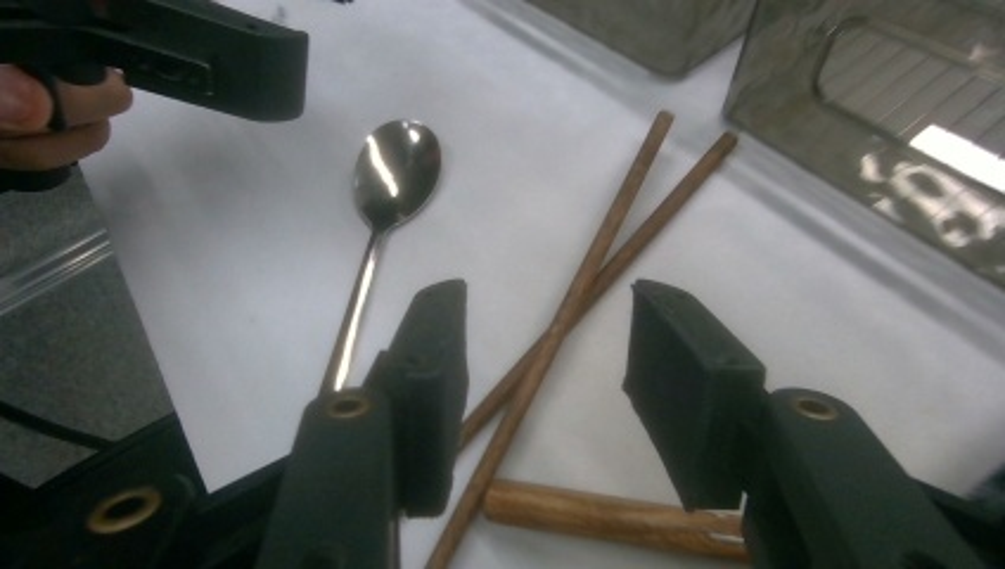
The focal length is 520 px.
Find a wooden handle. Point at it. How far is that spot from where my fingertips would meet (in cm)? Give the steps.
Where the fingertips would meet: pixel (542, 314), depth ≈ 11.2 cm
Wooden handle: pixel (584, 515), depth ≈ 13.3 cm
Ahead = object depth - fingertip depth = 13.3 - 11.2 = 2.1 cm
Right of the fingertips ≈ 1.3 cm
Down from the fingertips ≈ 5.3 cm
Straight-line distance = sqrt(ahead^2 + right^2 + down^2) = sqrt(2.1^2 + 1.3^2 + 5.3^2) = 5.8 cm
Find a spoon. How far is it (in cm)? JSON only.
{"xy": [399, 155], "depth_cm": 21.3}
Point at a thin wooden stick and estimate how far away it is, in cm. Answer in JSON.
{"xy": [465, 510], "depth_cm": 14.8}
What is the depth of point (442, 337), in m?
0.079
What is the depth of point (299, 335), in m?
0.186
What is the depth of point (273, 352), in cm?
18.3
